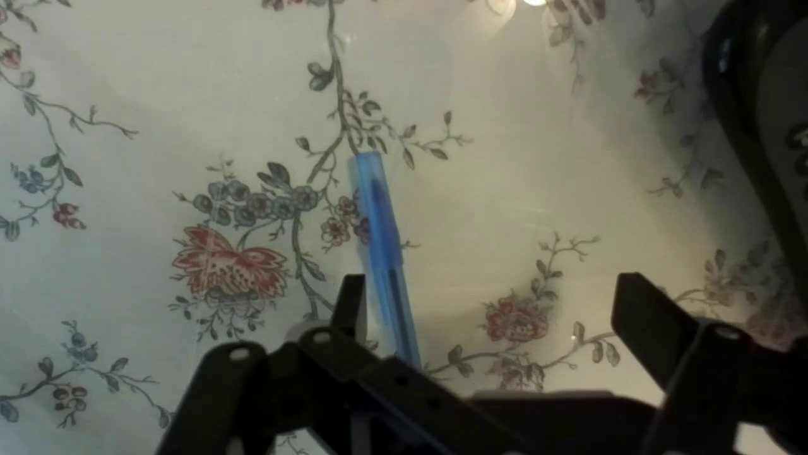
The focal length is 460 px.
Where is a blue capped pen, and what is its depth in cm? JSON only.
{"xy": [381, 234], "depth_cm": 16.6}
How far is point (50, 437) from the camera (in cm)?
16.7
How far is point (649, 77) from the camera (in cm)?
16.9
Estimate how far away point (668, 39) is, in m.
0.166
